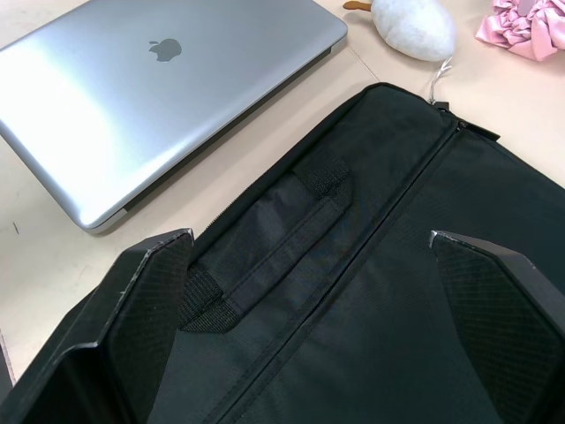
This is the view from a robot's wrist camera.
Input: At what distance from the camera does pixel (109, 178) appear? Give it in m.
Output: 0.270
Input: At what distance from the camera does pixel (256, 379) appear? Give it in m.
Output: 0.209
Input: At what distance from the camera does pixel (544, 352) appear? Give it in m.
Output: 0.061
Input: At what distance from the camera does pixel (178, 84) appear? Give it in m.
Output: 0.308
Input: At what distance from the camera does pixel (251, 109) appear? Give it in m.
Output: 0.316
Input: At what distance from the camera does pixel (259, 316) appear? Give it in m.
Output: 0.226
